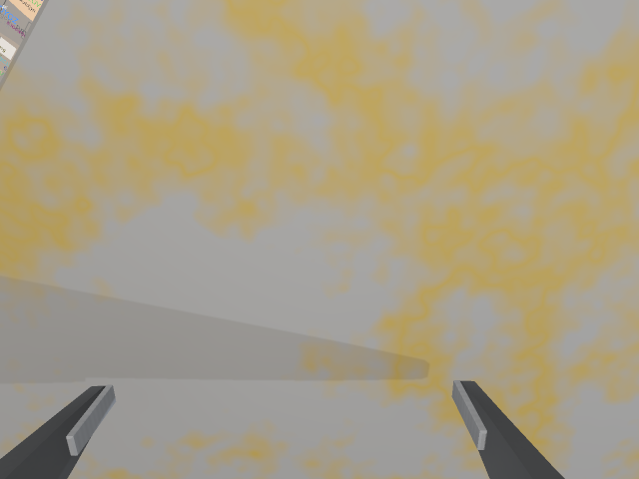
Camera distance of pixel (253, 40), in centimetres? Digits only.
8.1
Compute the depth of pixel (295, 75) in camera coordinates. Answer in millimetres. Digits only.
83
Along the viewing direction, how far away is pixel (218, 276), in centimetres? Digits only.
9.9
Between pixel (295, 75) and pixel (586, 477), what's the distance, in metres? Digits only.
0.148
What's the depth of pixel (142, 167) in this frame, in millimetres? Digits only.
90
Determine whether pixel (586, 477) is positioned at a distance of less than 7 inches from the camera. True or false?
True.
